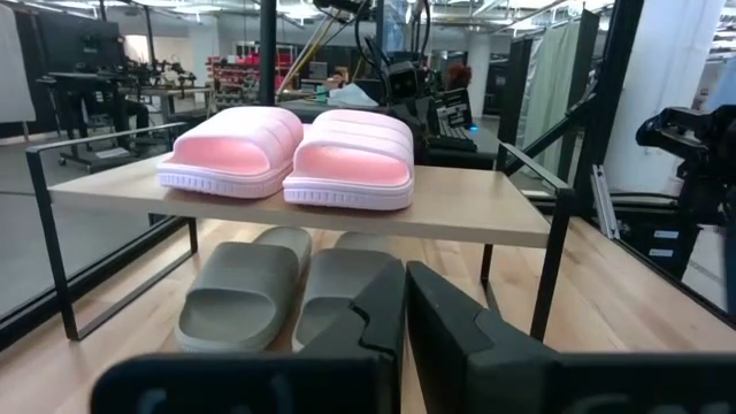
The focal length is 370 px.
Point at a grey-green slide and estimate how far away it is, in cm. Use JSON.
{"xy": [215, 326], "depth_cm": 33.9}
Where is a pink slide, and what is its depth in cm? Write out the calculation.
Position in the image: (353, 156)
Edge pixels: (295, 154), (413, 164)
Size in the image = sqrt((413 - 295)^2 + (164 - 154)^2) = 118 px
Actual size: about 9.7 cm
Depth = focal length * actual size / size in the image = 370 * 9.7 / 118 = 30.4 cm
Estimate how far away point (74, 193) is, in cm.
31.0
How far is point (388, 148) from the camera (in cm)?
31.1
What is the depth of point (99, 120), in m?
3.227
